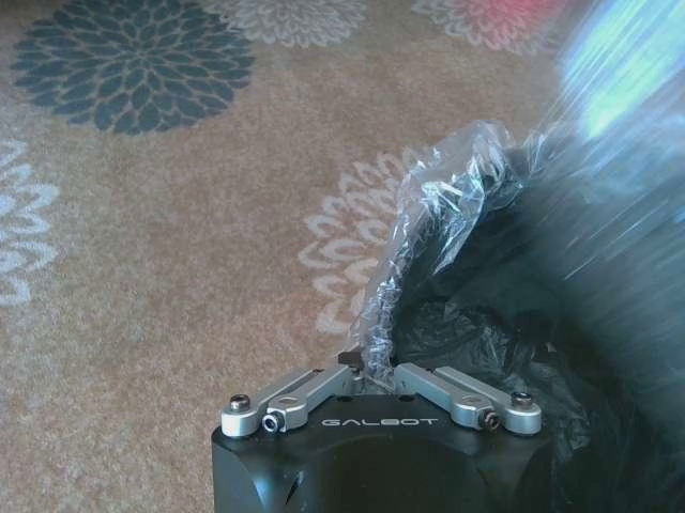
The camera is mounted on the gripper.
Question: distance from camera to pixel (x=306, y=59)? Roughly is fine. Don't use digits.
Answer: Seventy-eight centimetres.

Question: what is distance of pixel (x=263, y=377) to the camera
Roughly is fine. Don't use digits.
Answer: Forty-eight centimetres.

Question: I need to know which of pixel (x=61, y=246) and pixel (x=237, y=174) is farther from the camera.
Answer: Pixel (x=237, y=174).

